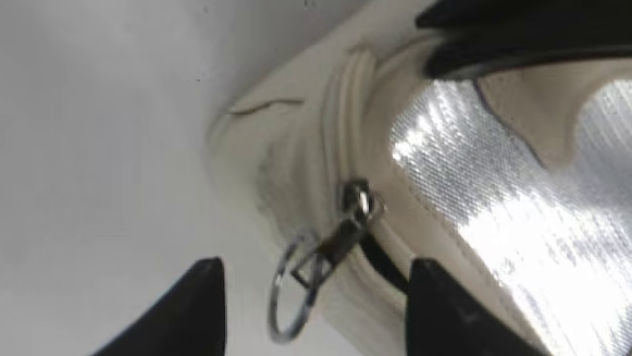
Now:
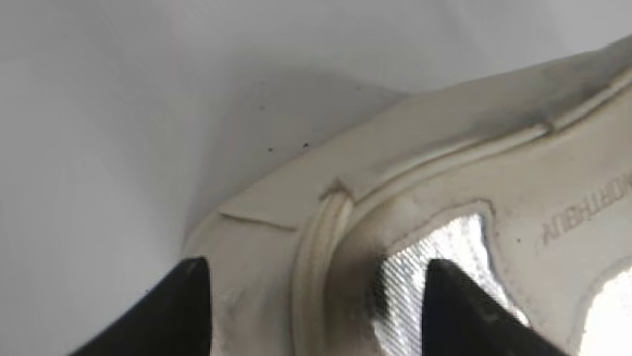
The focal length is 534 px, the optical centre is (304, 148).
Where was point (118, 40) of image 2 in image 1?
out of view
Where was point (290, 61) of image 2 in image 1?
out of view
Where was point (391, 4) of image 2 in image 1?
out of view
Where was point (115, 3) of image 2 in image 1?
out of view
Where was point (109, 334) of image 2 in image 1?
on the gripper
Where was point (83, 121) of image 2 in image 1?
out of view
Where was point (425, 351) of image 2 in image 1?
on the gripper
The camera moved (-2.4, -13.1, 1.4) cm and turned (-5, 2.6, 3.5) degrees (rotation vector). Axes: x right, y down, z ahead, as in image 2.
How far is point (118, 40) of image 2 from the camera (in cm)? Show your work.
Same point in image 1: out of view, so can't triangulate
Depth ≈ 24.6 cm
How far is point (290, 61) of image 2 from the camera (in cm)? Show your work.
Same point in image 1: out of view, so can't triangulate
Depth ≈ 27.8 cm
